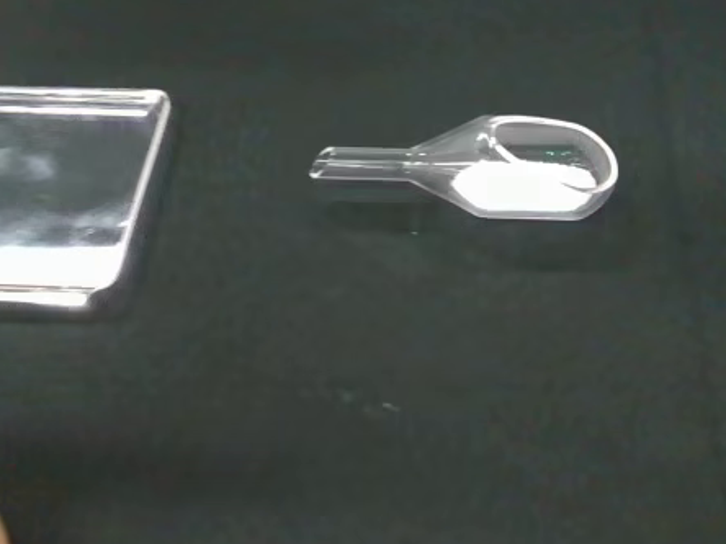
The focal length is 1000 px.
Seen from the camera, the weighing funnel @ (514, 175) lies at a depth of 0.341m.
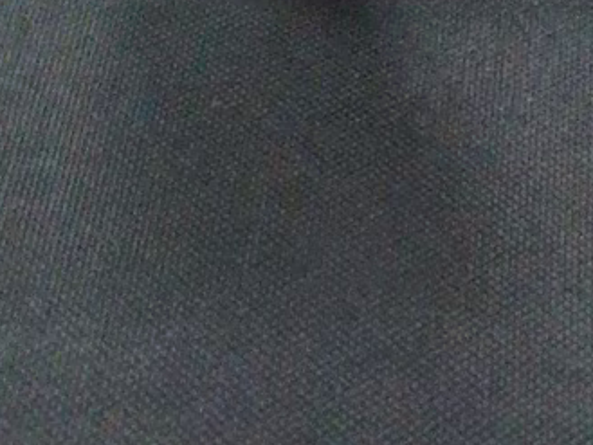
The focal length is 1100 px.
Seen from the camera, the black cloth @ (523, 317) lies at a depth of 0.114m.
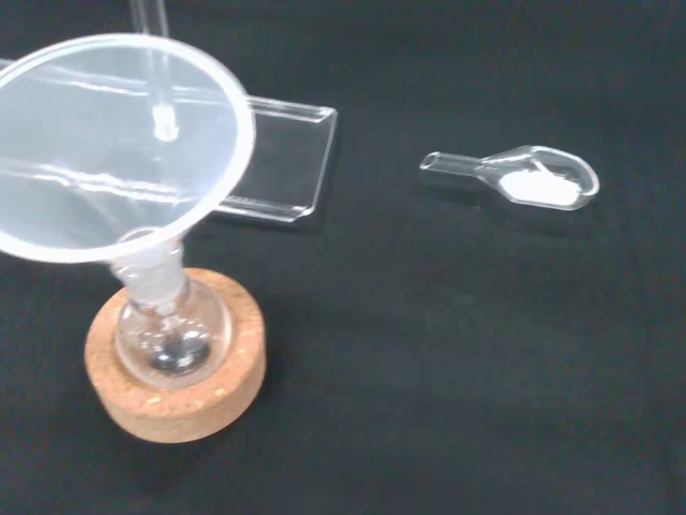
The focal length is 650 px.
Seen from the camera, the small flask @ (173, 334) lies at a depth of 0.284m.
